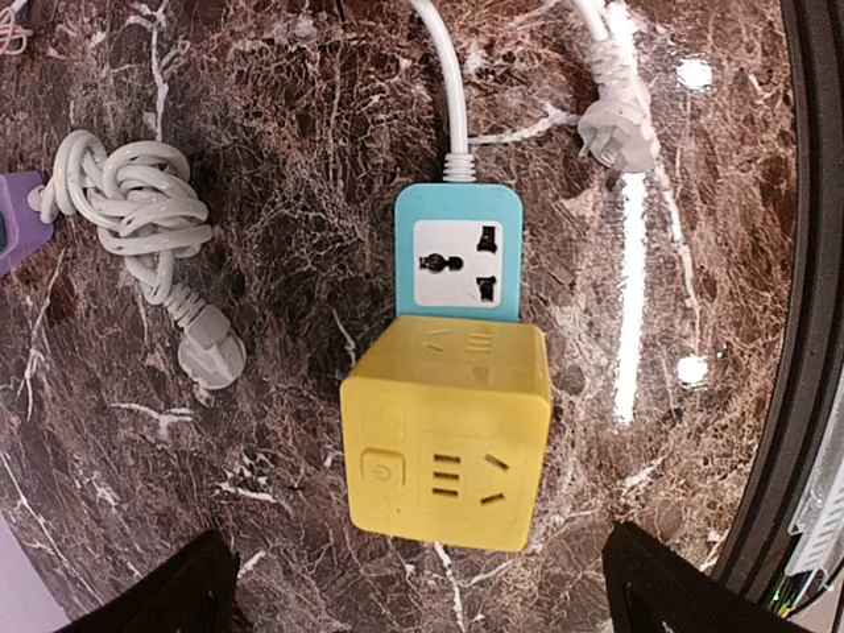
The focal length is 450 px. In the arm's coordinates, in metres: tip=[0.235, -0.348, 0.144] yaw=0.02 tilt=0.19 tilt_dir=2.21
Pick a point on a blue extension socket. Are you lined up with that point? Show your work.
Blue extension socket: at (458, 231)
Spot straight below the gripper: (434, 471)
Offset right in the picture ≈ 0.005 m
Offset up in the picture ≈ 0.063 m
Picture right, in the arm's axes = (cos(yaw), sin(yaw)) = (cos(0.02), sin(0.02)) = (1.000, 0.020)
Picture up, in the arm's axes = (-sin(yaw), cos(yaw)) = (-0.020, 1.000)
Move = offset right · picture right + offset up · picture up = 0.005 · (1.000, 0.020) + 0.063 · (-0.020, 1.000) = (0.004, 0.063) m
Goal = tip + move = (0.235, -0.348) + (0.004, 0.063) = (0.239, -0.285) m
Distance to move = √(0.004² + 0.063²) = 0.063 m
Lined up (within 0.02 m)? 0.063 ≥ 0.02, so no
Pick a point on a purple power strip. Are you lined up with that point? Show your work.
Purple power strip: at (28, 234)
Spot straight below the gripper: (434, 471)
Offset right in the picture ≈ -0.249 m
Offset up in the picture ≈ 0.076 m
Picture right, in the arm's axes = (cos(yaw), sin(yaw)) = (cos(0.02), sin(0.02)) = (1.000, 0.020)
Picture up, in the arm's axes = (-sin(yaw), cos(yaw)) = (-0.020, 1.000)
Move = offset right · picture right + offset up · picture up = -0.249 · (1.000, 0.020) + 0.076 · (-0.020, 1.000) = (-0.251, 0.071) m
Goal = tip + move = (0.235, -0.348) + (-0.251, 0.071) = (-0.016, -0.277) m
Distance to move = √((-0.251)² + 0.071²) = 0.261 m
Lined up (within 0.02 m)? 0.261 ≥ 0.02, so no
